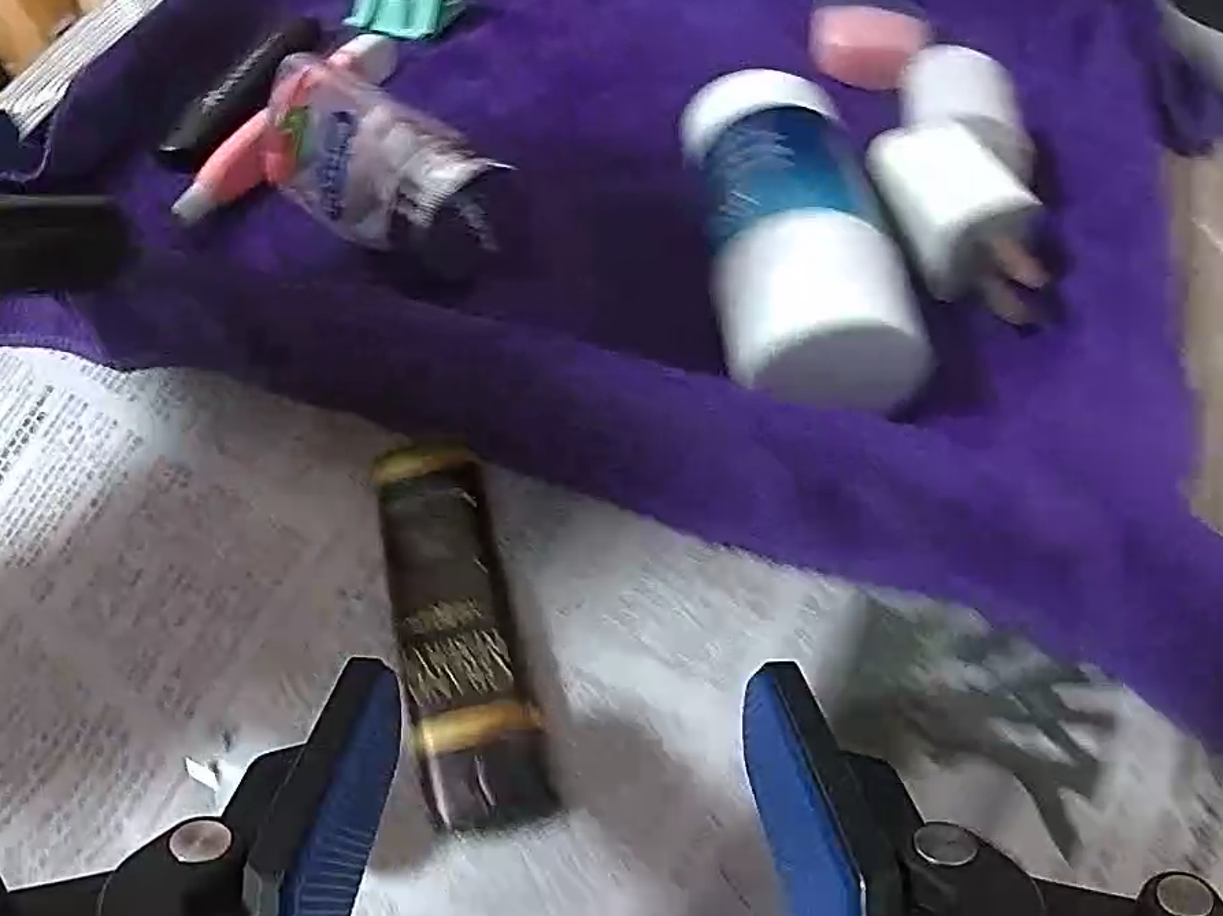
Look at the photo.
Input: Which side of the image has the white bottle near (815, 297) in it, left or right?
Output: right
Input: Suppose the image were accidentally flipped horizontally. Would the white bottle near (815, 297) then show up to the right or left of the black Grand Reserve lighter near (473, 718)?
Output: left
